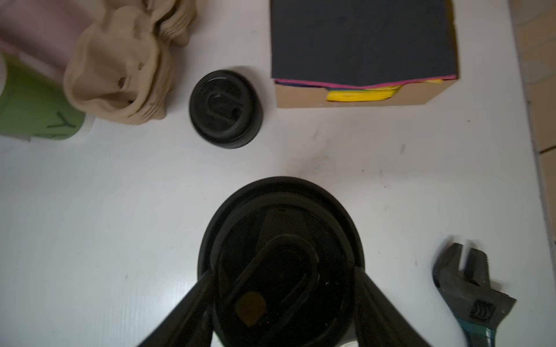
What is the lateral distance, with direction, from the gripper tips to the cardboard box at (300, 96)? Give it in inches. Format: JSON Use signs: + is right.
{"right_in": 0.9}
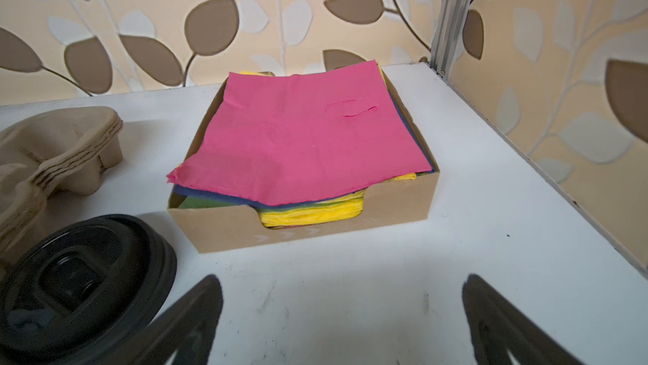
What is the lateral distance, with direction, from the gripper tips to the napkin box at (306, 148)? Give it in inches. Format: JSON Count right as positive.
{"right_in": -1.1}
